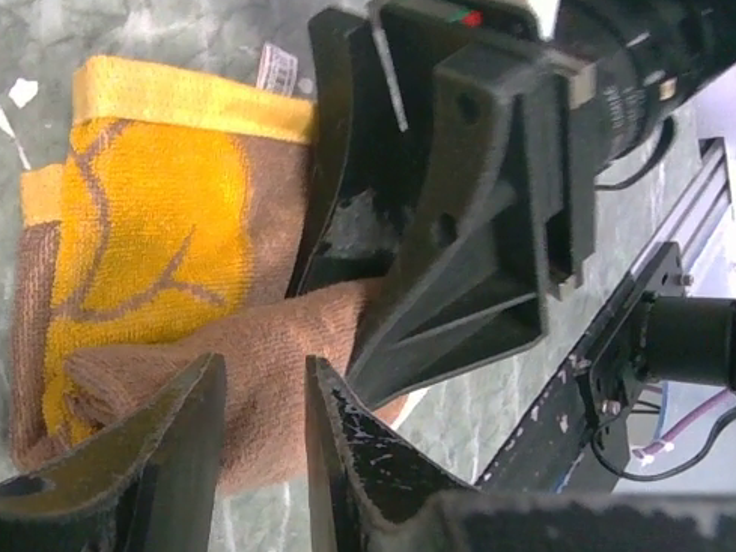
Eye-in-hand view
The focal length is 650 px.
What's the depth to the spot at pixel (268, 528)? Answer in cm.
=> 24.1cm
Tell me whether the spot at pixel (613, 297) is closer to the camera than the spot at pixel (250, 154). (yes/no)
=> No
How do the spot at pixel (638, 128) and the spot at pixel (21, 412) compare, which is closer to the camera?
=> The spot at pixel (21, 412)
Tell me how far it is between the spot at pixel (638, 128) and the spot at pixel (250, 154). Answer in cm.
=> 11.9cm
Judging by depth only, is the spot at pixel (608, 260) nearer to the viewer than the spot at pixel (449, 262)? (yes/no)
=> No
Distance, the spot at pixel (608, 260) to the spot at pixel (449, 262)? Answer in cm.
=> 33.4cm
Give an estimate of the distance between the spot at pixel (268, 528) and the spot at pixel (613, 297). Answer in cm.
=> 34.1cm
